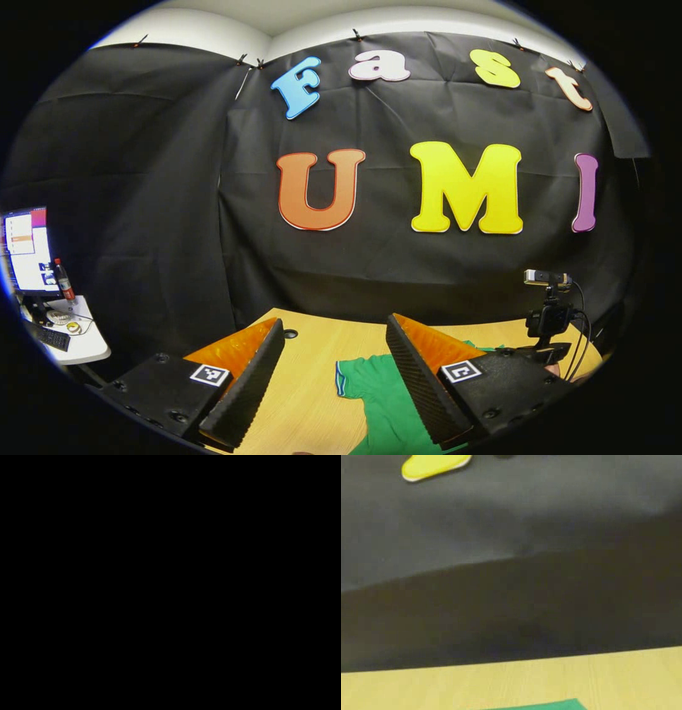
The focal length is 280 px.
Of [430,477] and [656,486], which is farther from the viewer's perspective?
[430,477]

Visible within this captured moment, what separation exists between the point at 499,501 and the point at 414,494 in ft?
0.41

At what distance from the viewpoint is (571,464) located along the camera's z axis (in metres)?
0.32

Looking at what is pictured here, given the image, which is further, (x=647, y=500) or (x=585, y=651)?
(x=585, y=651)

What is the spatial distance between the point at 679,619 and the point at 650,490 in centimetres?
22.6

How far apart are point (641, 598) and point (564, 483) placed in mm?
209

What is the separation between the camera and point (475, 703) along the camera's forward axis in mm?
319

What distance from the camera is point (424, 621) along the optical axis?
0.41 meters

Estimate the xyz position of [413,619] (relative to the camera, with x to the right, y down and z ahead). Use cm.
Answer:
(-15.8, 5.9, 41.3)

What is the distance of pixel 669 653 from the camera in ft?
1.17

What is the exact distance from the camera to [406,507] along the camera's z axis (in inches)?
14.37

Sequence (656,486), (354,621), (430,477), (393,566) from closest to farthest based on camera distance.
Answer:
(656,486) < (430,477) < (393,566) < (354,621)

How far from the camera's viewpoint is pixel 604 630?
383 millimetres

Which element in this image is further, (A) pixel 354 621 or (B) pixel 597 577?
(A) pixel 354 621

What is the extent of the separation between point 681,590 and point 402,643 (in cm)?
46.1

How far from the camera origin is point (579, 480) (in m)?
0.32

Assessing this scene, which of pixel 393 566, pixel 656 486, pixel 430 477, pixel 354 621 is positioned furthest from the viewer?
pixel 354 621

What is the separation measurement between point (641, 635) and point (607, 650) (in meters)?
0.06

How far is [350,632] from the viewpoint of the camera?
441mm

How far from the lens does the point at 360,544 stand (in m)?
0.39

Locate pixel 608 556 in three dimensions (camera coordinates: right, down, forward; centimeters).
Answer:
(12.5, -4.4, 34.5)

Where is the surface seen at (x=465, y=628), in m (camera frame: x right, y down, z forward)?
(-0.071, 0.079, 0.410)

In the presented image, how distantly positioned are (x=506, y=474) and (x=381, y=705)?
1.359 feet
